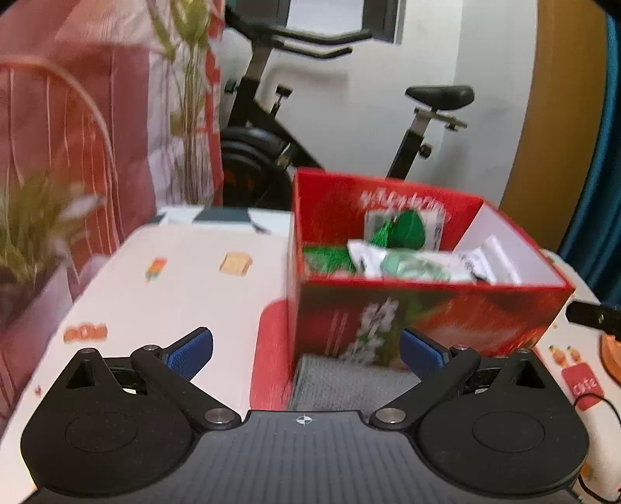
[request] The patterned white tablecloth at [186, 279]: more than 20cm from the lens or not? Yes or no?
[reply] Yes.
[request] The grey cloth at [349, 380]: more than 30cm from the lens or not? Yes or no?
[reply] No.
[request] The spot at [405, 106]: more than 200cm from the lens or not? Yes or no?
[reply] No.
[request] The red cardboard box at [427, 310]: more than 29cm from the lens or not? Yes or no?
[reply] No.
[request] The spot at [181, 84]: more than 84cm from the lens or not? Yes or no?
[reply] No.
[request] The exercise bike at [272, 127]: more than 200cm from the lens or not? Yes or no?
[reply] No.
